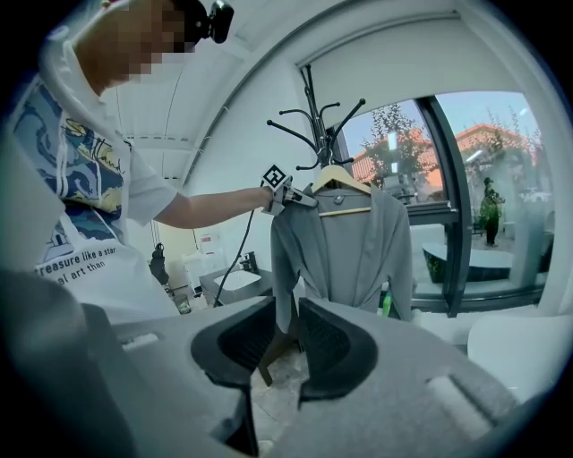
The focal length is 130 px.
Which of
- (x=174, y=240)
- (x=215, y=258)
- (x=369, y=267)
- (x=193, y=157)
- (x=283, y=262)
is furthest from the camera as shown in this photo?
(x=174, y=240)

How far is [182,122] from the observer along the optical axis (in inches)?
54.28

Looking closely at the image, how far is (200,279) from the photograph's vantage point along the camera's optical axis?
1.058m

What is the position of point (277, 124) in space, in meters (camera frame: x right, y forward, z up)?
(-0.039, 0.403, 0.356)

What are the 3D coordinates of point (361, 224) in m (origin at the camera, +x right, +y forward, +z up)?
(0.223, 0.384, 0.007)

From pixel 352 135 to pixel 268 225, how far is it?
3.010 ft

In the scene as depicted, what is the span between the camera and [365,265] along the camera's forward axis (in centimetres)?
37.6

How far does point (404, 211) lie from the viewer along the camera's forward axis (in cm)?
32.4

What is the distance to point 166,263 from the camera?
245.3cm

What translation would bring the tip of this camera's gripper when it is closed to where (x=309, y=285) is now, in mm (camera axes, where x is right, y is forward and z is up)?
(78, 331, -147)

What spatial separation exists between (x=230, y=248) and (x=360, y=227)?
4.940 ft

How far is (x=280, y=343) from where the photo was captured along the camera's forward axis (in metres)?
0.764

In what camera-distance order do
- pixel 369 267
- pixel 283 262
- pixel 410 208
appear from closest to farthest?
pixel 369 267 → pixel 283 262 → pixel 410 208

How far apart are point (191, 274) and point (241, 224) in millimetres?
1543

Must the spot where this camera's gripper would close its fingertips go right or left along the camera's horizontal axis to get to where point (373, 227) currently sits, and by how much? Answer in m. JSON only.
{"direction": "right", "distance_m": 0.255}

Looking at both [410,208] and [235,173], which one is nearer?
[410,208]

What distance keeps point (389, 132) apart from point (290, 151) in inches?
26.49

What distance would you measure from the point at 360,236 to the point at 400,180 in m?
0.663

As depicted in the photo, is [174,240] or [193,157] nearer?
[193,157]

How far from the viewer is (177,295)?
1575 mm

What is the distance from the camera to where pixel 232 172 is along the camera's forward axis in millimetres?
1316

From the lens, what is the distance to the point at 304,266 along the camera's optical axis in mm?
444

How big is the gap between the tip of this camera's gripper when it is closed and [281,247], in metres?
0.358

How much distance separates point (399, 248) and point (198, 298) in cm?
244.5

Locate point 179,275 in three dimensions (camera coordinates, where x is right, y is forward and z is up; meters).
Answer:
(-2.567, 2.589, -1.130)

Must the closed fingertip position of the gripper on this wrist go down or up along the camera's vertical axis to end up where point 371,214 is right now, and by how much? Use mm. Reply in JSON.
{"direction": "up", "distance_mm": 91}

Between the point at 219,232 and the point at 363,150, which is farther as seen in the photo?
the point at 219,232
